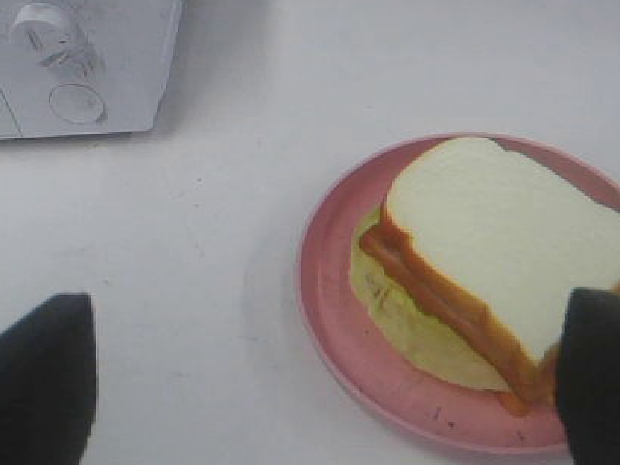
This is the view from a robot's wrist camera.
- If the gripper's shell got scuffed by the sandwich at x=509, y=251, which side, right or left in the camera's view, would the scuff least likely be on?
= left
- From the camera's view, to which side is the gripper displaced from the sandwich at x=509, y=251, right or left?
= left
